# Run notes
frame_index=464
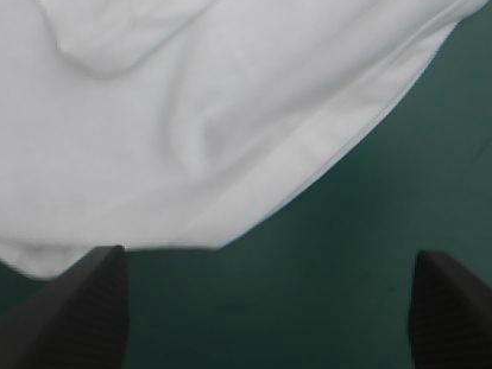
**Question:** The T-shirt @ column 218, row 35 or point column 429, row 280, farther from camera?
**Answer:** T-shirt @ column 218, row 35

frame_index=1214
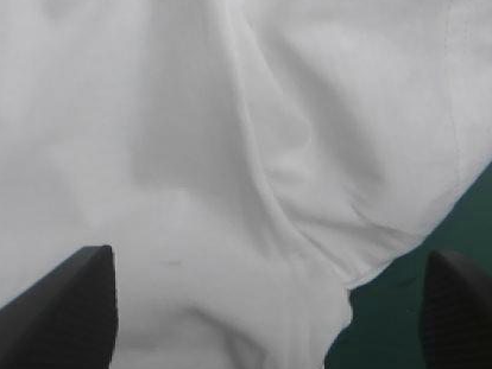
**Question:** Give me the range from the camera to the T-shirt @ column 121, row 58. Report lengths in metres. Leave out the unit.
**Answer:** 0.206

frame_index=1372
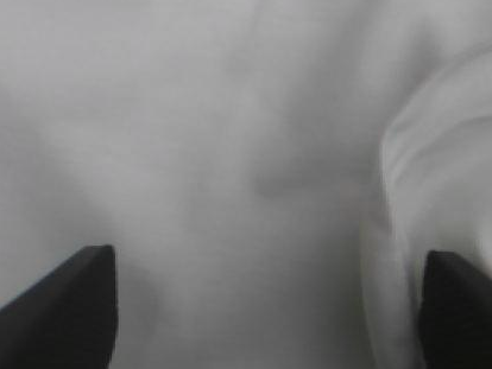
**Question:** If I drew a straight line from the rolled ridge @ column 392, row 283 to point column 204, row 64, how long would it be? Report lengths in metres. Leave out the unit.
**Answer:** 0.078

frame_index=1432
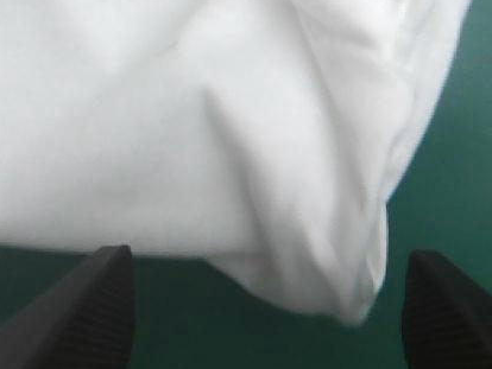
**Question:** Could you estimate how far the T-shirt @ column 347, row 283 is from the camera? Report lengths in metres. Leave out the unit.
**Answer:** 0.146

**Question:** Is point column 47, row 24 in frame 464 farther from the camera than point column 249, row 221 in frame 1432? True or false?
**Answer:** true

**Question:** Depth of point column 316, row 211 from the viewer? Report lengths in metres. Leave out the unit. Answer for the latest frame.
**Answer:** 0.141

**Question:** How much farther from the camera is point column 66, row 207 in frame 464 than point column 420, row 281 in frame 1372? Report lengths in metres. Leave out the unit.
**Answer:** 0.145

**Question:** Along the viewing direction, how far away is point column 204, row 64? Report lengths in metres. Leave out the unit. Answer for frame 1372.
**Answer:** 0.166

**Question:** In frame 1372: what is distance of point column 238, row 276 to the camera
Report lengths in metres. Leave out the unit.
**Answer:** 0.167

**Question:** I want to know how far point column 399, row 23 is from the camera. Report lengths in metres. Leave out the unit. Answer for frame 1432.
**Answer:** 0.130

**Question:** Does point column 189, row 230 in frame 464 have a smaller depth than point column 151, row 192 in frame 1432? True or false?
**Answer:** false

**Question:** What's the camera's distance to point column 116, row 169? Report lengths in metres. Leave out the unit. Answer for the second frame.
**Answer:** 0.216

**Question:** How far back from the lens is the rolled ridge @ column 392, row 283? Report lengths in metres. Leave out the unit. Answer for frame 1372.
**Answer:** 0.140

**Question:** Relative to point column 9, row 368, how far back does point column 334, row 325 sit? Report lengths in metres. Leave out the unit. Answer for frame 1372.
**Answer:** 0.084

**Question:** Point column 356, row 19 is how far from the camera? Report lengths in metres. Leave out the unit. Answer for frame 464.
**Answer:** 0.265

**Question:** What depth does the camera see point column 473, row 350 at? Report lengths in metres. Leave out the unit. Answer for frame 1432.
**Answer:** 0.090

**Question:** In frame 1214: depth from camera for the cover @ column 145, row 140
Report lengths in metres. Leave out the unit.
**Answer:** 0.212

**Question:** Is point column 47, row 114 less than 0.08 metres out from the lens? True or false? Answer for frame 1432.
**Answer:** false

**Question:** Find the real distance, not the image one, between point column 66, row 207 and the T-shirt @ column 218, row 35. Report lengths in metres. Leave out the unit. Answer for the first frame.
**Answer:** 0.111

